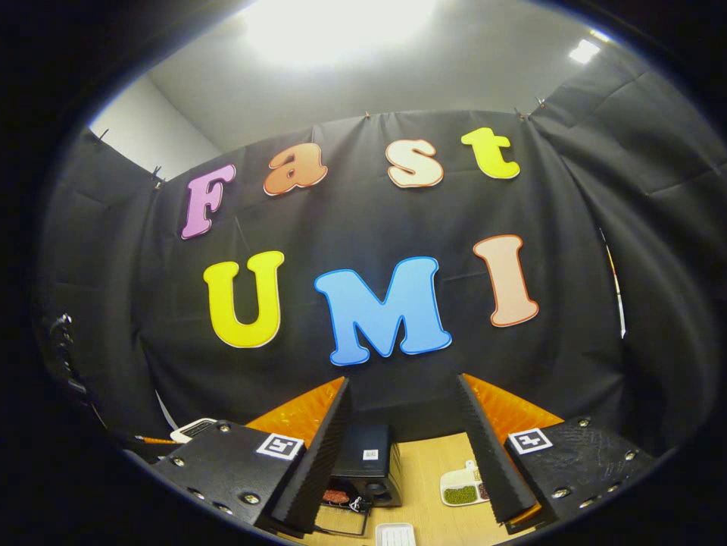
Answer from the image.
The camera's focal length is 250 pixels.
[request] delta depth pixel x=258, y=161 vs pixel x=465, y=299? A rough figure will do.
[reply] 162 mm.
[request] Estimate, in the real 3D scene, the distance from pixel x=517, y=252 to pixel x=308, y=265. A rough figure will do.
[reply] 593 mm.
[request] whether pixel x=332, y=127 is farther from the viewer than pixel x=517, y=252
Answer yes or no.
[reply] Yes.
[request] Estimate the camera's range to pixel x=308, y=265. A rough figure will do.
[reply] 661 mm.
[request] What is the depth value of pixel x=338, y=146? A rough figure will do.
[reply] 729 mm.
[request] Where along the depth axis is pixel x=569, y=298, counting from the camera? A rough figure will do.
[reply] 515 mm.
